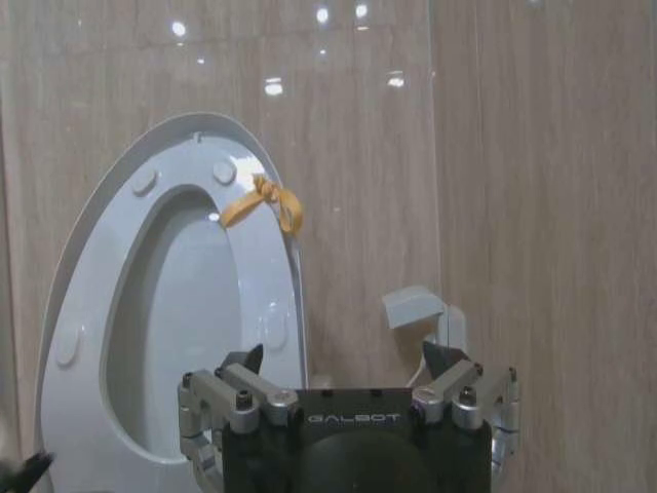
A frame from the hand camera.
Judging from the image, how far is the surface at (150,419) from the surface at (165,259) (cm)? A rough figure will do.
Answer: 18 centimeters
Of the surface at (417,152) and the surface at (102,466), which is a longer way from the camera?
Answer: the surface at (417,152)
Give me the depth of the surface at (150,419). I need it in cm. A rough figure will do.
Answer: 48 centimeters
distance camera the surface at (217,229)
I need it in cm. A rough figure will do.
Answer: 54 centimeters
